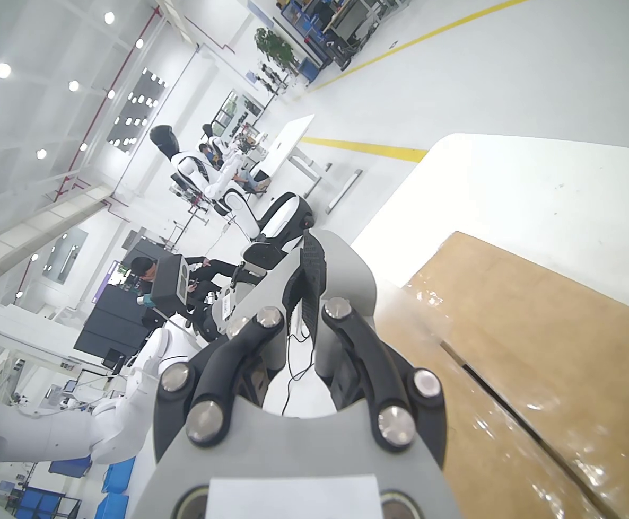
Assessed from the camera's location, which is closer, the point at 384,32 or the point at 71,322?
the point at 384,32

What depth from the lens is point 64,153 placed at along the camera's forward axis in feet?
18.431

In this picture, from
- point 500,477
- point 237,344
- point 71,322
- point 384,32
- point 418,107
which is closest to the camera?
point 237,344

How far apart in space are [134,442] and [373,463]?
2.069ft

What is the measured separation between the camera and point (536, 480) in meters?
0.174

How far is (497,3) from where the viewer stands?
1746 millimetres

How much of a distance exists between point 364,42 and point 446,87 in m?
3.448

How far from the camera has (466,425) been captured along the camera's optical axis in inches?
8.94

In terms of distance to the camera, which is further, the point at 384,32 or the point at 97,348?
the point at 97,348

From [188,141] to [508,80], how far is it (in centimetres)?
723.1

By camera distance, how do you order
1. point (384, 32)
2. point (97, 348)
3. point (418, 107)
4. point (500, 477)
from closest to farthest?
point (500, 477)
point (418, 107)
point (384, 32)
point (97, 348)

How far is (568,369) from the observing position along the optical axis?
0.622 feet

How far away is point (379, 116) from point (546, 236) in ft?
7.997

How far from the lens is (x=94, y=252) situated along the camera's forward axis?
20.730ft

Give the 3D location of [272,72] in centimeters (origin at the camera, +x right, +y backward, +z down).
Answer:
(-104.6, -577.2, -452.1)

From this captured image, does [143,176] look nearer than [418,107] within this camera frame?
No

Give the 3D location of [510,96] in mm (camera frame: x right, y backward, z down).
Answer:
(1083, -1301, -894)

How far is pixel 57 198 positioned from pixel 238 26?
20.797 ft

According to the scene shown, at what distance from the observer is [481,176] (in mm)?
523

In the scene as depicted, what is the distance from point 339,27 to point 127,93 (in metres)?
5.375

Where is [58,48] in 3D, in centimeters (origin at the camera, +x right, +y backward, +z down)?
(-478.8, -390.6, -393.9)

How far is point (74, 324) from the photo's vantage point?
20.584 feet

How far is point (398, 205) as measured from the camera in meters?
0.689
